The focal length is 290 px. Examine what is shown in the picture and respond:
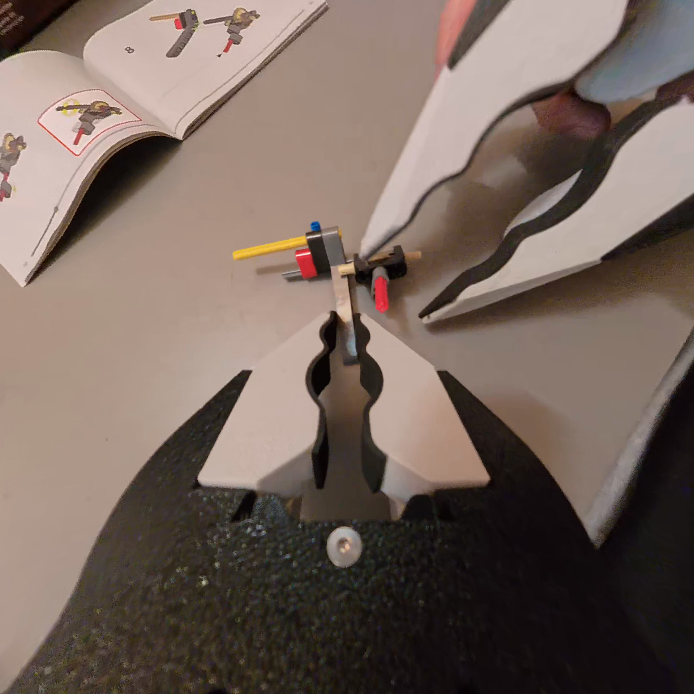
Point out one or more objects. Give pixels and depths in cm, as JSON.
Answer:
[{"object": "red block", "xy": [305, 262], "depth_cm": 14.6}, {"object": "lego assembly", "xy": [330, 255], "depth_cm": 14.3}, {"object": "small blue pin", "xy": [315, 225], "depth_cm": 14.1}, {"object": "grey tabletop", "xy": [150, 338], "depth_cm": 15.9}, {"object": "tan axle", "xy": [413, 256], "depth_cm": 14.5}, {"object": "red pin", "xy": [381, 295], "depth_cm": 13.0}]

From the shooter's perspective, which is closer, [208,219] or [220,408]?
[220,408]

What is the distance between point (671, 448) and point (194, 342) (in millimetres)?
237

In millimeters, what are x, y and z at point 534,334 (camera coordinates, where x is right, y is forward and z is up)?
(95, 148, 6)

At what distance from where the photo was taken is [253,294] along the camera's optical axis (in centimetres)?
16.1

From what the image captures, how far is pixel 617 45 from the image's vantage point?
0.090 metres

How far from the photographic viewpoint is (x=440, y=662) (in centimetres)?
3.9

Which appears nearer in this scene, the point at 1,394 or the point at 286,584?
the point at 286,584

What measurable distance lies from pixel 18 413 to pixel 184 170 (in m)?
0.164

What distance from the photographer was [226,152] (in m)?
0.180

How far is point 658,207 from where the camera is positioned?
0.086m

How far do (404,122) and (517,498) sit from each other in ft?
0.670

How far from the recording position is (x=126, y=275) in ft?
0.550

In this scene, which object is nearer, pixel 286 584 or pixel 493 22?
pixel 286 584

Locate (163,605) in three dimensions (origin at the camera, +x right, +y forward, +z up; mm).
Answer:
(-27, 43, -38)

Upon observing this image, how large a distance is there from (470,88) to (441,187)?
0.284 feet

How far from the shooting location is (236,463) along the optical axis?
0.068 meters

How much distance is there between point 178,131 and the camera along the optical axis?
183 millimetres
